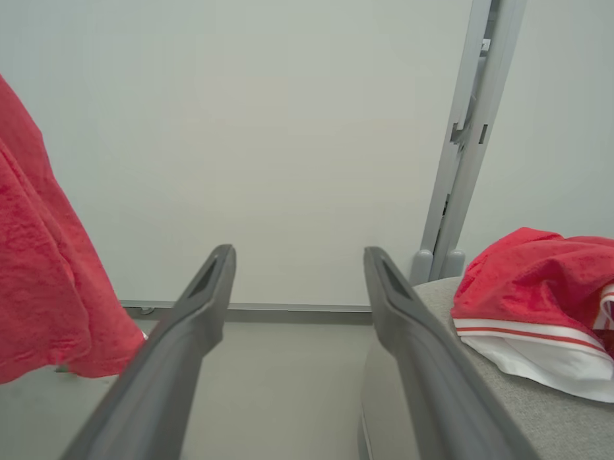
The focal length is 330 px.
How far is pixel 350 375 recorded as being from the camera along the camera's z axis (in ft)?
2.277

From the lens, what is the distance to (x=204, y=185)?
2.065 feet

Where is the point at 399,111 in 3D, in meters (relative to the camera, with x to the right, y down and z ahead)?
(0.166, -0.212, 0.583)

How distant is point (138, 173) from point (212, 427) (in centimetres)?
50.0

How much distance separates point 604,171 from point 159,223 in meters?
0.898

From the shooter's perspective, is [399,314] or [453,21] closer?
[399,314]

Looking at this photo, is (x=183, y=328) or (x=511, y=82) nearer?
(x=183, y=328)

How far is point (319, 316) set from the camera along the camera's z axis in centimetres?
85.0

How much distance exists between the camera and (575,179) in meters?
0.646

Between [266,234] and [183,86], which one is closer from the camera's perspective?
[183,86]

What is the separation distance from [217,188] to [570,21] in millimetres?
667

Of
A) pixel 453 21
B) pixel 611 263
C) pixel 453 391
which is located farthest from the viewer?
pixel 453 21

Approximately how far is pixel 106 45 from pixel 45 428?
2.274 ft

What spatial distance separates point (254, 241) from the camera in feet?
2.263

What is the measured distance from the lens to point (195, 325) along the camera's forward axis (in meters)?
0.079

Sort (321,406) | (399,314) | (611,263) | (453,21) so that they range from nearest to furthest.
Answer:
1. (399,314)
2. (611,263)
3. (453,21)
4. (321,406)

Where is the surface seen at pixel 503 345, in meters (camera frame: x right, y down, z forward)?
(0.175, 0.103, 0.295)

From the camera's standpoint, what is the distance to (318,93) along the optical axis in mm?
563

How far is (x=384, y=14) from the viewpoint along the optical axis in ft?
1.682

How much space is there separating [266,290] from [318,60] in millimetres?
489

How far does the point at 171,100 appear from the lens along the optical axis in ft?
1.823

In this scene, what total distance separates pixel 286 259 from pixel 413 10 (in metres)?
0.511

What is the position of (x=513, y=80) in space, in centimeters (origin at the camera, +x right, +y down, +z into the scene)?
(35.6, -25.9, 56.3)
